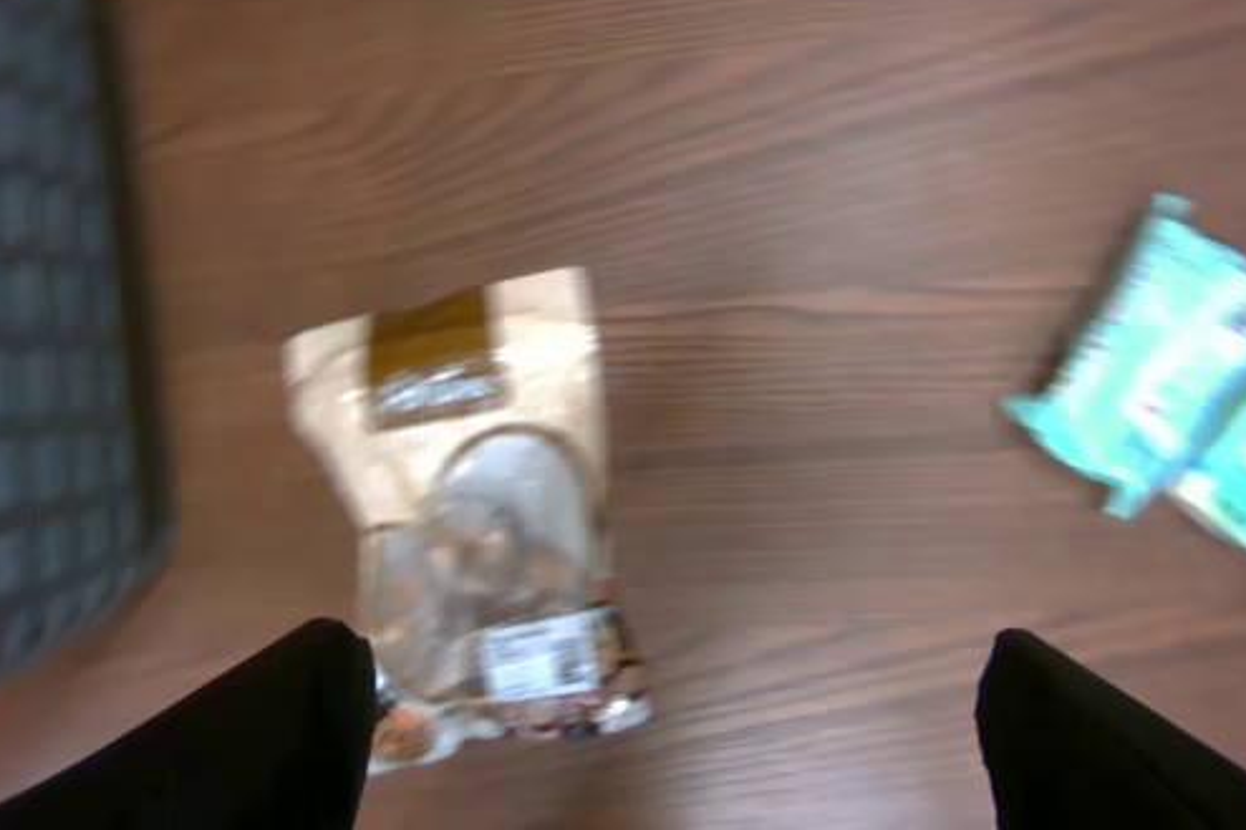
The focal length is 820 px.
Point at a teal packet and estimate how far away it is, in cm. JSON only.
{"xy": [1189, 326], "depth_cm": 35.7}
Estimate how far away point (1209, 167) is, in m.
0.375
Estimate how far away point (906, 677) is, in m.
0.402
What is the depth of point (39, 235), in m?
0.344
